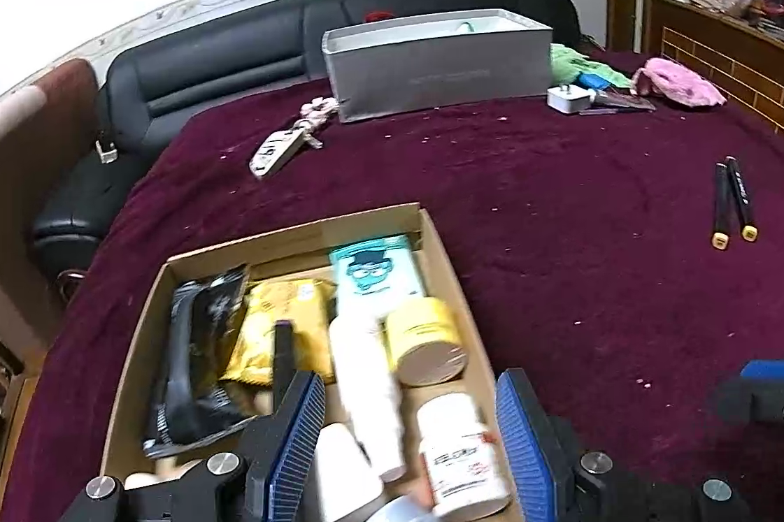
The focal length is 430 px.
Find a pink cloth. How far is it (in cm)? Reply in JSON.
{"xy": [678, 80], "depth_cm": 48.1}
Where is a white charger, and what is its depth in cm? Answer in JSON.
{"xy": [565, 100], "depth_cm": 47.1}
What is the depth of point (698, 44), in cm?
95.3
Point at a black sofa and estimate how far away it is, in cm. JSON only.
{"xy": [209, 73], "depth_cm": 126.0}
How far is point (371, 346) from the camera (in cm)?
22.5
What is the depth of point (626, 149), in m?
0.414
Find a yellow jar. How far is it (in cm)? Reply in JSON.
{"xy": [426, 337], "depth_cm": 21.1}
